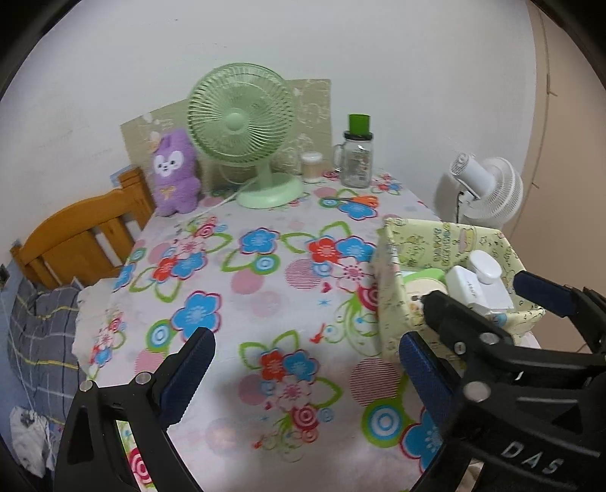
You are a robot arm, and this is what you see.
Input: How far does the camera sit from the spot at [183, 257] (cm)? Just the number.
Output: 40.7
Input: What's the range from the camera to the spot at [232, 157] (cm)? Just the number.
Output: 39.9
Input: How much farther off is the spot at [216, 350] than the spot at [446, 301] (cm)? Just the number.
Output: 18.0
